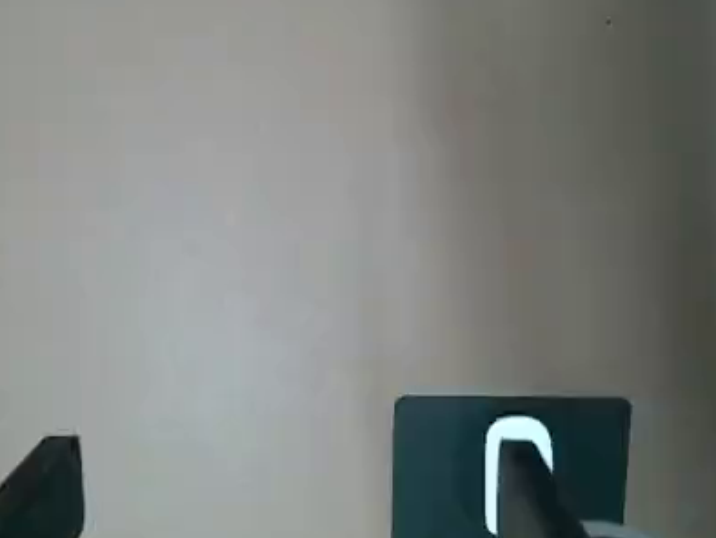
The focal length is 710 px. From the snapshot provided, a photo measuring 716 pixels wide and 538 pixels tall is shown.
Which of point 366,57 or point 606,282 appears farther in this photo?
point 606,282

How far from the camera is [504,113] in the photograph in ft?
1.910

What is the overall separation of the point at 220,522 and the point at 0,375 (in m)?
0.238

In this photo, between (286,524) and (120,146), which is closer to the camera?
(120,146)

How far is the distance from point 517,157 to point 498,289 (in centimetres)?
11.4

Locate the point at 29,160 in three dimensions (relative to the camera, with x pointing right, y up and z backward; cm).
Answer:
(-27.9, 9.2, -58.4)

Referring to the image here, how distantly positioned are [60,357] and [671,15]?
0.594 m

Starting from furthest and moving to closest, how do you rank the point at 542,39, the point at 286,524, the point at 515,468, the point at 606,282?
the point at 286,524 > the point at 606,282 > the point at 542,39 > the point at 515,468

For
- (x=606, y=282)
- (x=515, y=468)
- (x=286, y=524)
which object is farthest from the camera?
(x=286, y=524)

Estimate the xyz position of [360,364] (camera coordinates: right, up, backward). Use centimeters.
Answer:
(0.2, -8.2, -62.5)

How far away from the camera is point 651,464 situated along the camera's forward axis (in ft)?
2.123

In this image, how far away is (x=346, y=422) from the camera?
63.6 centimetres

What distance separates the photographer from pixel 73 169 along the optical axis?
1.922 feet

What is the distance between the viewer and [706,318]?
62.1 centimetres

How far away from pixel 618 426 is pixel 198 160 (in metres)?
0.432

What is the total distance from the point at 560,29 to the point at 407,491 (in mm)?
419

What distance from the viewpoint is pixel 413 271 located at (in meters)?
0.609

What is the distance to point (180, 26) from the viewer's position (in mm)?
563

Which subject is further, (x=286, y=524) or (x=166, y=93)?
(x=286, y=524)

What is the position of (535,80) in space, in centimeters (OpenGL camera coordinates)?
(14.6, 15.6, -57.7)

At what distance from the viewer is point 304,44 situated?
56.8 cm

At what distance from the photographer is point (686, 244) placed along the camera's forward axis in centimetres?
60.7

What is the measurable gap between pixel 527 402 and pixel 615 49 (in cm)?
30.8
